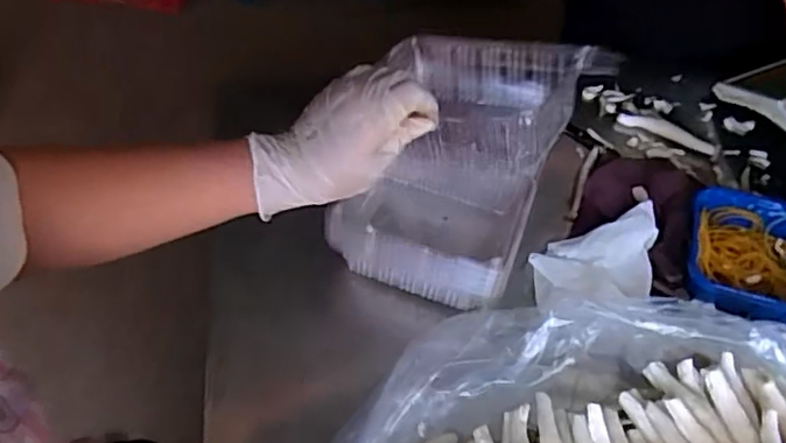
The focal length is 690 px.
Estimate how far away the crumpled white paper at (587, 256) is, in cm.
67.8
